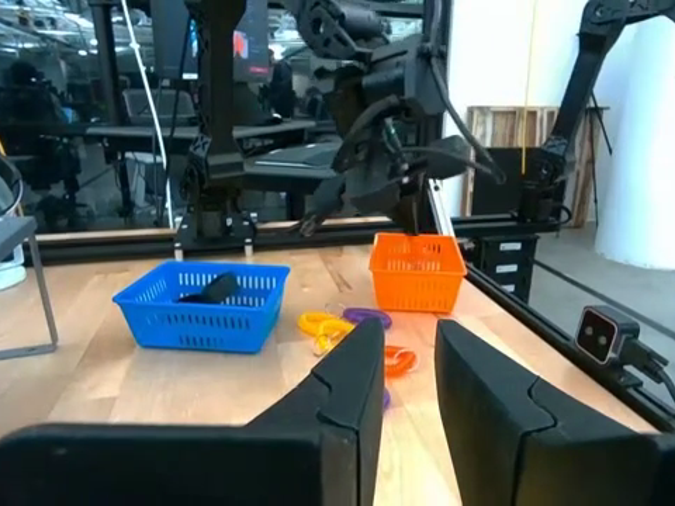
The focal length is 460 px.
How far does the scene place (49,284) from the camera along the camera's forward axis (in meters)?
0.62

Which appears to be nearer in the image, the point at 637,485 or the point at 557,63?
the point at 637,485

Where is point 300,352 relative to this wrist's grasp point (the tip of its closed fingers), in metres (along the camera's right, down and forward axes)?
(-0.052, 0.077, 0.337)

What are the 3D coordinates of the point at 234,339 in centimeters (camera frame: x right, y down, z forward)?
(-9.8, 8.3, 44.0)

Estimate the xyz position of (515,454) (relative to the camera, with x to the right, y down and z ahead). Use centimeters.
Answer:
(2.4, 2.7, 6.0)

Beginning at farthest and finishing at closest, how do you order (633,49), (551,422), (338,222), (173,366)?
(633,49) → (338,222) → (173,366) → (551,422)

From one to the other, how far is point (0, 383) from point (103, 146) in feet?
3.39

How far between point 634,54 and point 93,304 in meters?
2.79

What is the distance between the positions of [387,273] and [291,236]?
25.7 cm

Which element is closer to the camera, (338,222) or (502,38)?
(338,222)

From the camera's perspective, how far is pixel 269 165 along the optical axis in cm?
113.2

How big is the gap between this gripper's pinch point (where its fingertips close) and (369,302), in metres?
0.44

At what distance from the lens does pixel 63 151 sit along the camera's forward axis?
2581mm

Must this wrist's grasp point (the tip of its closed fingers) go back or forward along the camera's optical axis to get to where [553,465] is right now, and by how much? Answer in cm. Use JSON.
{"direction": "back", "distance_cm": 5.8}

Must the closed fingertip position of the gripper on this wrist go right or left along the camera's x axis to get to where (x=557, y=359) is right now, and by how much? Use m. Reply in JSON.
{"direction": "right", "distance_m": 0.197}

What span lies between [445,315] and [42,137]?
2697 mm

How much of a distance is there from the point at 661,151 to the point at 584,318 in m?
2.39

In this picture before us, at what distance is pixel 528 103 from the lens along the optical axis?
264.3 cm

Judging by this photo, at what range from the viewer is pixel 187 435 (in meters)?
0.04

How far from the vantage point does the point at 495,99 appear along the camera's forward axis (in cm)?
264.3

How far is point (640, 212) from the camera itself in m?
2.39

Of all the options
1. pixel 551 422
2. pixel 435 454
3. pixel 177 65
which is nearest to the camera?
pixel 551 422

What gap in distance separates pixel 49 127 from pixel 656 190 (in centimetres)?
324.1

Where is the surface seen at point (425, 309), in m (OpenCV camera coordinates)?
(0.104, 0.067, 0.529)

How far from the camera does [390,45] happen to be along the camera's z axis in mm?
451

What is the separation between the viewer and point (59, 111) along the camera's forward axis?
103.74 inches

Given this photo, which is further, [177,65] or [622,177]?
[622,177]
